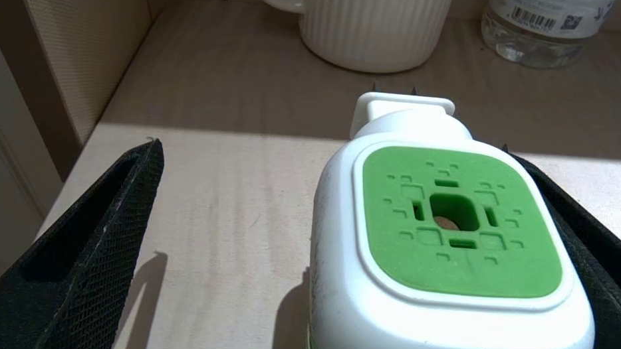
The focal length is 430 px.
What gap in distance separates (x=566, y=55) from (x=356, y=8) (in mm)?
140

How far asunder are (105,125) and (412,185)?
0.167 metres

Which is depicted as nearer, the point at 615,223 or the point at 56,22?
the point at 56,22

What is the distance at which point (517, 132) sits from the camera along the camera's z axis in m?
0.233

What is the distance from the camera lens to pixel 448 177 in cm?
8.1

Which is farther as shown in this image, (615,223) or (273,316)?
(615,223)

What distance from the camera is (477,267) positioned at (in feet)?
0.225

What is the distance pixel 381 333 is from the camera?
0.209 ft

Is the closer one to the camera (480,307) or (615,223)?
(480,307)

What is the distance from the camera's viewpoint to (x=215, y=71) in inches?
9.44

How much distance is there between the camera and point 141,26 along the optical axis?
25.4cm

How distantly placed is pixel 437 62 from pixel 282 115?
0.114 meters

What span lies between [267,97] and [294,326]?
0.126 m

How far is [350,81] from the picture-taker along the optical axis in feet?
0.812

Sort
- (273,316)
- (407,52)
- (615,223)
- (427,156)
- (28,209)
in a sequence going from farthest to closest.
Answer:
(28,209), (407,52), (615,223), (273,316), (427,156)

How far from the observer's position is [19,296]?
65 millimetres

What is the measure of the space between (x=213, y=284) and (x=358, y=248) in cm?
9.6

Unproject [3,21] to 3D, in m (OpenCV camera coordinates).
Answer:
(-0.109, -0.055, 0.148)

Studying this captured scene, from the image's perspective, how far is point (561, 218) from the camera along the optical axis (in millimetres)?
91

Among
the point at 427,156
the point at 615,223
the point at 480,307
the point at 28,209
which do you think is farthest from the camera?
the point at 28,209

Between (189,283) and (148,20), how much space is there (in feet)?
0.610

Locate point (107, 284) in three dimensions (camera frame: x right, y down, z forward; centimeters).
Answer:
(-3.8, 2.1, 7.9)

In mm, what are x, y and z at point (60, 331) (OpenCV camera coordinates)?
(-37, 23, 63)
